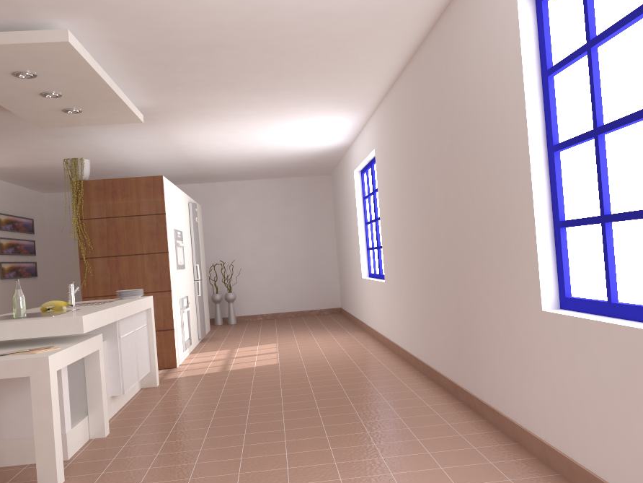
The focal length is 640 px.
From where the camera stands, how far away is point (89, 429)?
4025mm

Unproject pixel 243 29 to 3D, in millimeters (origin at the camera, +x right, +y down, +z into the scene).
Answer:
(-495, -1338, 4078)

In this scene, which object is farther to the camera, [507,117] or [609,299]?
[507,117]

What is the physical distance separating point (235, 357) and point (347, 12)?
425cm

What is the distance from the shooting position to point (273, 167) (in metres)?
10.1

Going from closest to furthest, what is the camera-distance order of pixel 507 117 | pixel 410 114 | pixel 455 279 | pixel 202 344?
pixel 507 117 → pixel 455 279 → pixel 410 114 → pixel 202 344

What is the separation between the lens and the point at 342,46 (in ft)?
14.9

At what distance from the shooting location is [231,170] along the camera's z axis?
10051 millimetres

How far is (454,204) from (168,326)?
3692mm

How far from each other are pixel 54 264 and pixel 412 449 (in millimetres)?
9390

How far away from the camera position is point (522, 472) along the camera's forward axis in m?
2.83

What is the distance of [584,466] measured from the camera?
100 inches

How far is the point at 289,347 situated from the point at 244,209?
14.6ft

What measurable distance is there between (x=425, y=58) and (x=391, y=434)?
8.50ft

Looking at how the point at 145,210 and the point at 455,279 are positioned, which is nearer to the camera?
the point at 455,279

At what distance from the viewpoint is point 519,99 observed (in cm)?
295

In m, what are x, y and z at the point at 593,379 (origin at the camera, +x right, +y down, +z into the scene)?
(1.04, 0.53, 2.43)

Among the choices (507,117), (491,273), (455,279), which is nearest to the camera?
(507,117)

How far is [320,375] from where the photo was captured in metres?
5.58

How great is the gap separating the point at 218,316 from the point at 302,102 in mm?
5805

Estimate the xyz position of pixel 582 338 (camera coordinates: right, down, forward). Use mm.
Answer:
(1029, 383, 2496)

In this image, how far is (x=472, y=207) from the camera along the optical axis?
373 cm

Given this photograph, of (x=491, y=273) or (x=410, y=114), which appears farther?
(x=410, y=114)
